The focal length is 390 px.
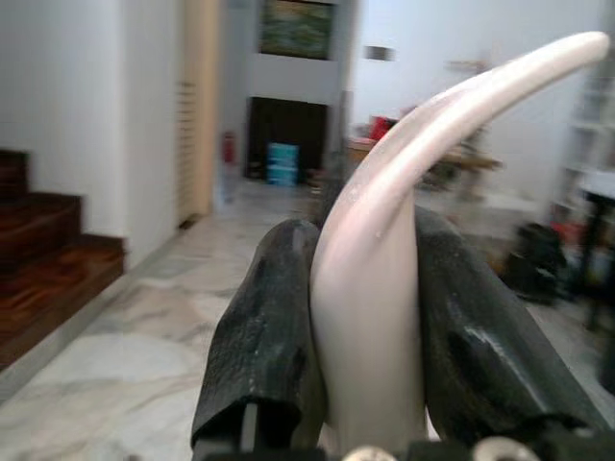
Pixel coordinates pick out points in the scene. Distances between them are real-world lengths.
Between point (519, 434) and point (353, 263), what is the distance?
5.7cm

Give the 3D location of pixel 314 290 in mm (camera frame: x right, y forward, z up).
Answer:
(1, 69, -11)

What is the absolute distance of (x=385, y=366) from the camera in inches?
2.60

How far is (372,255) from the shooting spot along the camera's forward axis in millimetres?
63

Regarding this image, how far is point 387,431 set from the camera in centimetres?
6.9

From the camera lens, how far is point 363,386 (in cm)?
6.8

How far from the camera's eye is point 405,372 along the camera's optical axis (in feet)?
0.22

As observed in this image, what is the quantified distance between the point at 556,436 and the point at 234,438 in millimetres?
69

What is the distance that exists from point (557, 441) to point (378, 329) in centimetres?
4.8

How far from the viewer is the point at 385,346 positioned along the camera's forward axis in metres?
0.07

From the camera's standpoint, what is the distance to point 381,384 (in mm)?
67

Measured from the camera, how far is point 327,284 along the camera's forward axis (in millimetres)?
66

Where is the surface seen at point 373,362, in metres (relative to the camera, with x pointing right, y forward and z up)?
(0.011, 0.066, -0.023)

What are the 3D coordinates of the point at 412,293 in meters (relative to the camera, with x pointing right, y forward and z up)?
(0.018, 0.066, -0.012)

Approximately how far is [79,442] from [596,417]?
109.5 cm

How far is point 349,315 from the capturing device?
0.212ft
